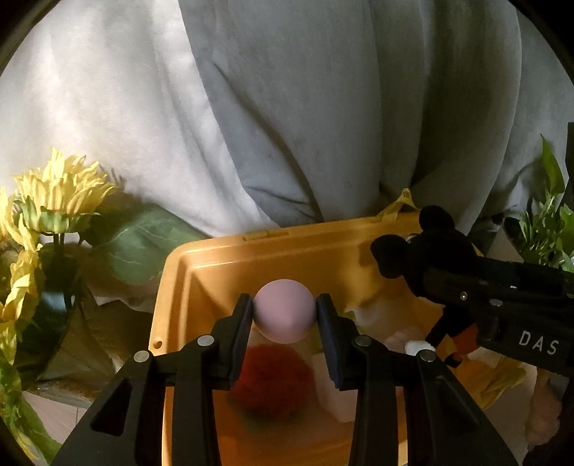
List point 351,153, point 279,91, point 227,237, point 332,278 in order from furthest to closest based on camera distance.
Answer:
point 332,278 → point 227,237 → point 351,153 → point 279,91

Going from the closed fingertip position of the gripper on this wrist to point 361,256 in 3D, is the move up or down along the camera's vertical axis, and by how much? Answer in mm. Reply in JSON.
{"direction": "up", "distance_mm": 23}

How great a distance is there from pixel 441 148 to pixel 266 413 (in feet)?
0.985

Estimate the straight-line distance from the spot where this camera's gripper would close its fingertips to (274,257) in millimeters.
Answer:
63

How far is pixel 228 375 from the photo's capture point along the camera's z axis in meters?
0.063

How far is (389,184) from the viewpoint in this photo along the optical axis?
0.681 feet

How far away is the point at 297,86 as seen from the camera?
0.413 ft

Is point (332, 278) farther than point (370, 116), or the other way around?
point (332, 278)

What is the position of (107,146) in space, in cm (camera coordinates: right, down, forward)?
(-14.0, -7.7, 11.9)

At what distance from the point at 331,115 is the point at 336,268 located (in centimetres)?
14.0

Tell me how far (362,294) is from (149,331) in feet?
0.975

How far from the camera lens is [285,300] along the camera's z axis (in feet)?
0.357

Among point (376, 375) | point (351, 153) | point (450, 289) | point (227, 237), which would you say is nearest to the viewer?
point (376, 375)

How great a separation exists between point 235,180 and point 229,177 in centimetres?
1.2

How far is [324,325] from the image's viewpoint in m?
0.097

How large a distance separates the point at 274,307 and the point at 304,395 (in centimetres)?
12.2

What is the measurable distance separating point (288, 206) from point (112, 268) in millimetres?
200

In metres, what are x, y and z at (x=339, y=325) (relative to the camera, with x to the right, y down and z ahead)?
(0.023, 0.035, 0.088)

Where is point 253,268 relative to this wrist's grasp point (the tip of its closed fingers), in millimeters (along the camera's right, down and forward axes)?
(-27, -14, 60)

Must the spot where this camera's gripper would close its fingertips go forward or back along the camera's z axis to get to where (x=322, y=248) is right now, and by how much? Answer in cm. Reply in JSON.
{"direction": "forward", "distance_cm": 6.4}

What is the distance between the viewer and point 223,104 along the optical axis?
0.600ft

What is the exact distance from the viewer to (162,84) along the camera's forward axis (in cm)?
12.4

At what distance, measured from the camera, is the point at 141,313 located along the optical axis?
0.278 m

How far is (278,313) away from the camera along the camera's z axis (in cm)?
10.7

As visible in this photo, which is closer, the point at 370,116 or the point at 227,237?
the point at 370,116

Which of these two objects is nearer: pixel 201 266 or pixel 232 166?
pixel 201 266

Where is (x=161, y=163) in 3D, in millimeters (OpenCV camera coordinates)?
(-98, -64, 148)
